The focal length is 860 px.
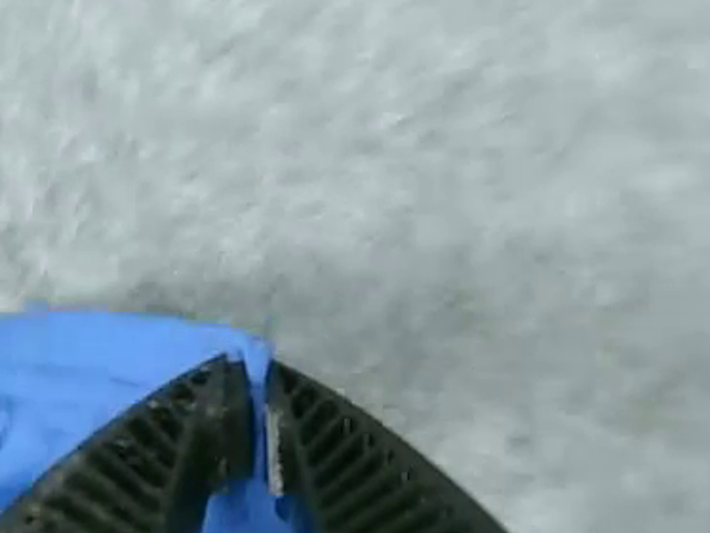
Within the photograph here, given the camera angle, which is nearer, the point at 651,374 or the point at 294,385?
the point at 294,385

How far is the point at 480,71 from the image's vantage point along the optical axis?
0.20 meters

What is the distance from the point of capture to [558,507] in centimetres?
21.2

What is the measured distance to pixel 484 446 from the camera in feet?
0.69

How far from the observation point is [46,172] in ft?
0.64

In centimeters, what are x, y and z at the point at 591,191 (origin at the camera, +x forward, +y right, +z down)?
(20.5, 5.5, -1.7)

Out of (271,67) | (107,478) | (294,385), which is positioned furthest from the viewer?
(271,67)

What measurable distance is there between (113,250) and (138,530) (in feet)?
0.37

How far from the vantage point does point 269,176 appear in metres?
0.20

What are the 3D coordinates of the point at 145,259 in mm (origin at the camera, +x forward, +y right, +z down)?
(200, -49, -2)

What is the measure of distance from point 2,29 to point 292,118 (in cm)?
6.9

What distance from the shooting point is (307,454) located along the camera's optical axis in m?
0.11

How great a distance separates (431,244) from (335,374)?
0.04 m

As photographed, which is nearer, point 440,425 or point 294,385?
point 294,385

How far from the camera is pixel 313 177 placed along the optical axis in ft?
0.66

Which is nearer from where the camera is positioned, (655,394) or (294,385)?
(294,385)

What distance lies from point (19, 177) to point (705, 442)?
17.3cm

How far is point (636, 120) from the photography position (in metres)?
0.20

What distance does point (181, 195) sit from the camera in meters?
0.20

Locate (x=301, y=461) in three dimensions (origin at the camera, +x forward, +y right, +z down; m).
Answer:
(0.110, -0.007, 0.025)

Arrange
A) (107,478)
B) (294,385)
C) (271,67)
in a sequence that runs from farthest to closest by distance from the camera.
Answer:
(271,67)
(294,385)
(107,478)

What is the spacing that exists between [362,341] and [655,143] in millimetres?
82

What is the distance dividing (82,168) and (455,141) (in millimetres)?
86
